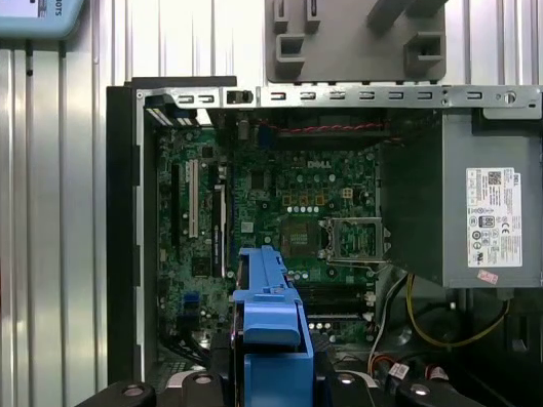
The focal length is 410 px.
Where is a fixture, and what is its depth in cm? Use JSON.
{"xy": [356, 17], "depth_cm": 47.1}
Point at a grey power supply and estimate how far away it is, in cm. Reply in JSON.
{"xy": [495, 203], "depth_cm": 31.5}
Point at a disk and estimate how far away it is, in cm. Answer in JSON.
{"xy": [271, 326], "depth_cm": 12.8}
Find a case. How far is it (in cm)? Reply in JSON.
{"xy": [122, 254], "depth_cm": 30.3}
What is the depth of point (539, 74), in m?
0.474
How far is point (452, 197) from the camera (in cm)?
31.6
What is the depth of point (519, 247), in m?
0.314
